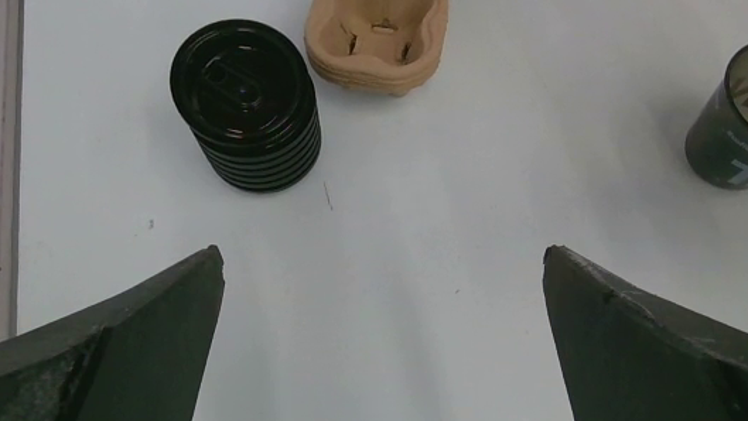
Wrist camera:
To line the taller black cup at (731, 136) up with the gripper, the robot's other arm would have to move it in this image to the left.
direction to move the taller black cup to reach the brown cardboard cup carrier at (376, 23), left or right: left
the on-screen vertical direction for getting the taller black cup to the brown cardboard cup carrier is up
